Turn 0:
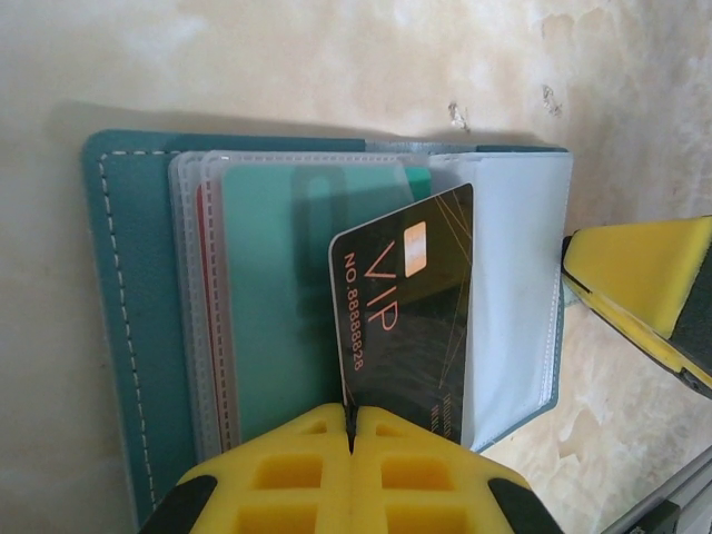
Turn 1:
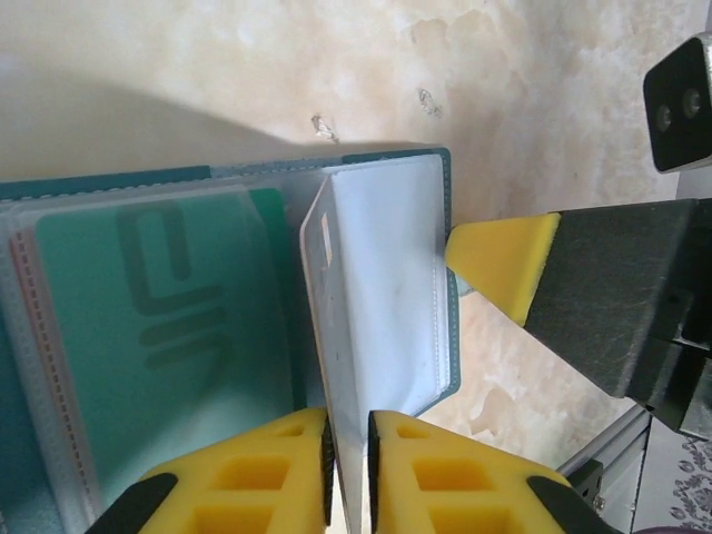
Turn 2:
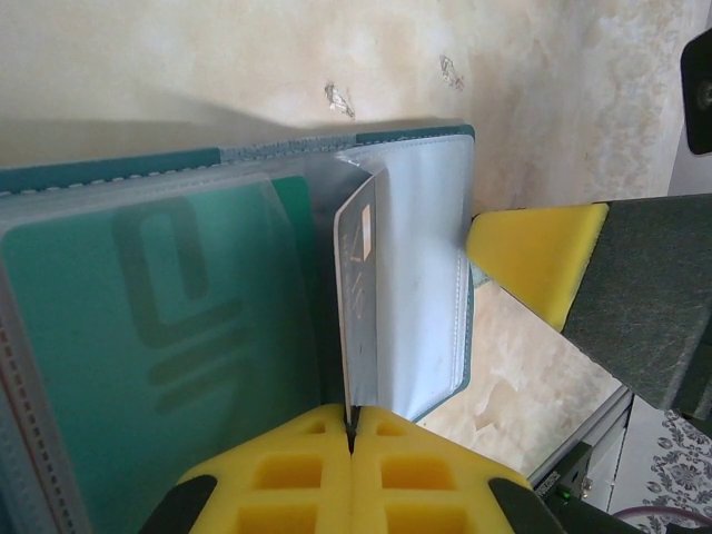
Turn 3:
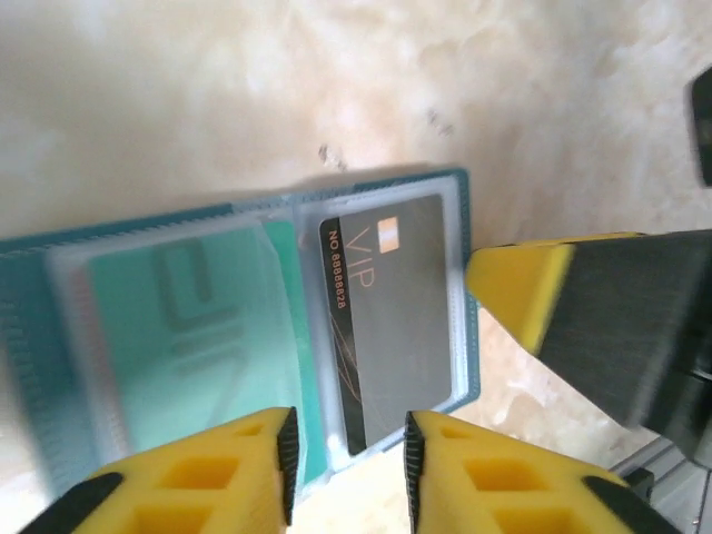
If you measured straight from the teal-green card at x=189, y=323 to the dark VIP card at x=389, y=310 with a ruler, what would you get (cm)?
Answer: 6.9 cm
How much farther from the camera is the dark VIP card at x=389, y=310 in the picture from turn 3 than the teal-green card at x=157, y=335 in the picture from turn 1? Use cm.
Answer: 5.6 cm
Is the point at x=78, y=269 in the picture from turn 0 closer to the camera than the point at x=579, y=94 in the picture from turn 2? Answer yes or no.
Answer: yes
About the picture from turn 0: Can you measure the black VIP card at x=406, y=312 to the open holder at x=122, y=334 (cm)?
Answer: 5.8 cm
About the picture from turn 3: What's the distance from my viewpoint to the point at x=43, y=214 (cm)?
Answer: 10.0 cm
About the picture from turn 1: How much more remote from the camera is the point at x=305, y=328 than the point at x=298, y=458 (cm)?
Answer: 5.9 cm
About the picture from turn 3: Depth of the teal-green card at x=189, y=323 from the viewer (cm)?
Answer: 11.4 cm
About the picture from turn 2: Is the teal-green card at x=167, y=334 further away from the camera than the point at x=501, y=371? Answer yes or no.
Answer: no
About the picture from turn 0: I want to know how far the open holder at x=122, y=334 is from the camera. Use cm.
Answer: 7.6 cm
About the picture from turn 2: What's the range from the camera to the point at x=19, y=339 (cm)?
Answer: 6.7 cm
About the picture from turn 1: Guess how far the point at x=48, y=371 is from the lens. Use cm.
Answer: 8.5 cm
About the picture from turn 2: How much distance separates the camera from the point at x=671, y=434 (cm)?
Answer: 51.4 cm
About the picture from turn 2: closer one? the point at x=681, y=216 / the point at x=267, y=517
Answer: the point at x=267, y=517
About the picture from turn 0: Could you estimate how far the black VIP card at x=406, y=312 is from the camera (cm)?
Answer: 10.0 cm
